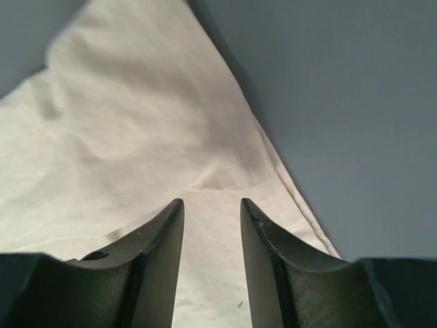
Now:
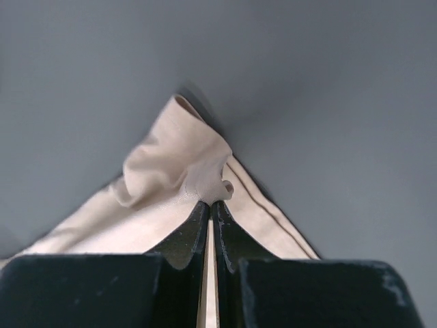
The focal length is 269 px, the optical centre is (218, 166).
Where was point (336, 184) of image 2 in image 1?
[334, 79]
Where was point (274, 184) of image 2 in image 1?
[255, 80]
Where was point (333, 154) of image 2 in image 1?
[339, 35]
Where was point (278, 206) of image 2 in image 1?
[255, 113]
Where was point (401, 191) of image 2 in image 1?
[407, 87]
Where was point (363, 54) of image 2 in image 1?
out of view
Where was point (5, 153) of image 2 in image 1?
out of view
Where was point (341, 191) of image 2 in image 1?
[337, 89]
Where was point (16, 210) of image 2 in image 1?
out of view
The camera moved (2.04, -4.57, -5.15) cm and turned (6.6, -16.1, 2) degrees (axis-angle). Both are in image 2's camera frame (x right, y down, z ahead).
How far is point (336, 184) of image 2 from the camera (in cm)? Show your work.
In image 1: (334, 79)
Lens distortion: small
With the camera's turn undone = (334, 79) rotated by (-6.6, 16.1, -2) degrees = (429, 94)
Parallax in x = 429 − 336 = 93 px
Pixels from centre = 429 − 218 = 211 px
Depth = (focal length × move right − pixels from centre × move ahead) / parallax = (269 × 2.04 − 211 × (-5.15)) / 93 = (548.76 − (-1086.65)) / 93 = 1635.41 / 93 = 17.6 cm
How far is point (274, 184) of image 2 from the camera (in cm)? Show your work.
In image 1: (255, 80)
Lens distortion: small
With the camera's turn undone = (255, 80) rotated by (-6.6, 16.1, -2) degrees = (332, 105)
Parallax in y = 105 − 184 = -79 px
Pixels from centre = 105 − 166 = -61 px
Depth = (focal length × move down − pixels from centre × move ahead) / parallax = (269 × (-4.57) − (-61) × (-5.15)) / (-79) = (-1229.33 − 314.15) / (-79) = -1543.48 / (-79) = 19.5 cm
